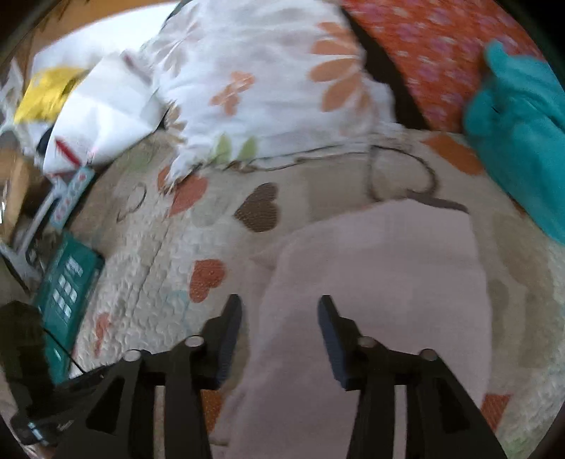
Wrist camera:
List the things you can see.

A crumpled grey-mauve cloth, a white floral-print cloth, a red patterned cloth, a teal cloth, a heart-patterned cover, two dark gripper fingers, and some clutter on the left including a green object and something yellow.

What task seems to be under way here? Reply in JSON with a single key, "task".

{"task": "handling a greyish cloth, perhaps to fold it or pick it up"}

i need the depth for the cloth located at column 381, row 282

0.161 m

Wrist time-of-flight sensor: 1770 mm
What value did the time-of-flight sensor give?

The time-of-flight sensor gave 1770 mm.

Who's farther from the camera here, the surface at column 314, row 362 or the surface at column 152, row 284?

the surface at column 152, row 284

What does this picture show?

A dark two-fingered gripper is over a plain greyish cloth lying on a heart-patterned cover, with more fabrics and some clutter around it.

